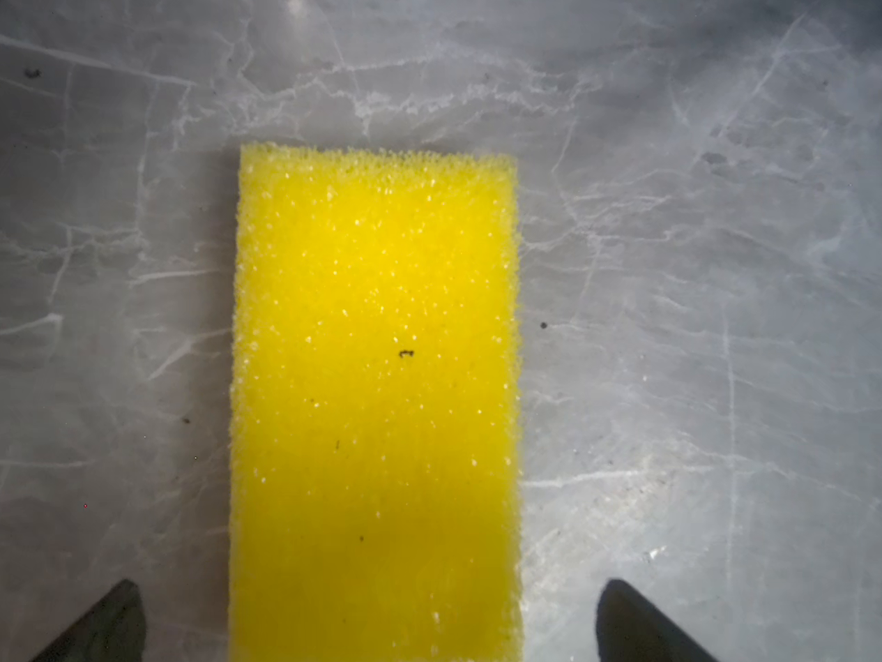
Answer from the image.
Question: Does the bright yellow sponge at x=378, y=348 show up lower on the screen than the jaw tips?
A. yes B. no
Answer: B. no

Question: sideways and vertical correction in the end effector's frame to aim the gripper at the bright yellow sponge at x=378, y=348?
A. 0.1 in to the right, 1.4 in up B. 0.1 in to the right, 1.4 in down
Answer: A. 0.1 in to the right, 1.4 in up

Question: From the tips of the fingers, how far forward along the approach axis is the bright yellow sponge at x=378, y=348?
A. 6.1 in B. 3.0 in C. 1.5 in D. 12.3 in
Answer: C. 1.5 in

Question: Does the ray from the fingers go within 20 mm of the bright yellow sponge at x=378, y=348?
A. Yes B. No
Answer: B. No

